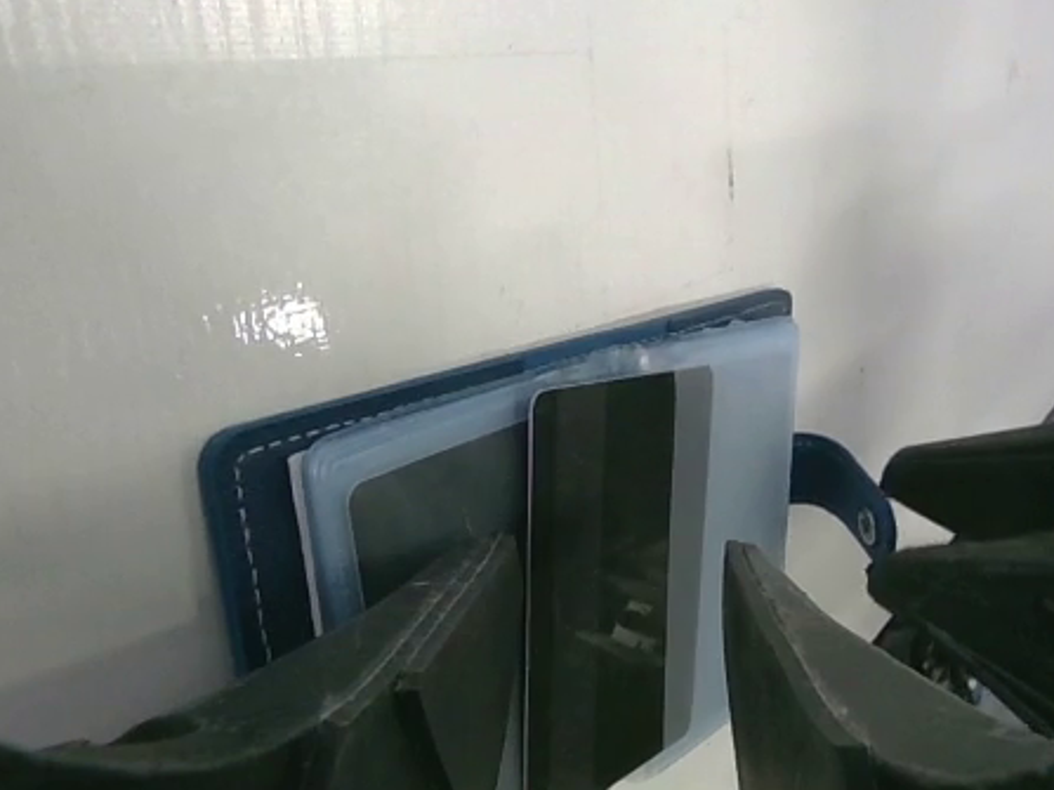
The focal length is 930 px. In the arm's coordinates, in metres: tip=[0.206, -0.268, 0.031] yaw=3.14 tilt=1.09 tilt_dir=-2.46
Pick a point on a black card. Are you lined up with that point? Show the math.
Black card: at (602, 439)
Where the gripper would land, going straight down: (537, 528)
Gap right in the image ≈ 0.016 m
Gap up in the image ≈ 0.013 m
Image right, in the arm's axes = (cos(yaw), sin(yaw)) = (cos(3.14), sin(3.14)) = (-1.000, 0.002)
Image up, in the arm's axes = (-sin(yaw), cos(yaw)) = (-0.002, -1.000)
Move = gap right × image right + gap up × image up = 0.016 × (-1.000, 0.002) + 0.013 × (-0.002, -1.000) = (-0.016, -0.013) m
Goal = tip + move = (0.206, -0.268) + (-0.016, -0.013) = (0.190, -0.281) m
Length of the move = √((-0.016)² + (-0.013)²) = 0.021 m
Lined up (within 0.02 m)? 0.021 ≥ 0.02, so no
